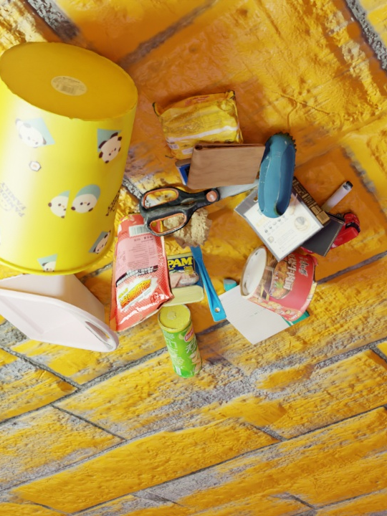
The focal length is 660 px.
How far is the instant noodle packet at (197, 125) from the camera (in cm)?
101.2
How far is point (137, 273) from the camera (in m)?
1.105
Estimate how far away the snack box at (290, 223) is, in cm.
115.2
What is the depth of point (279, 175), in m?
1.038
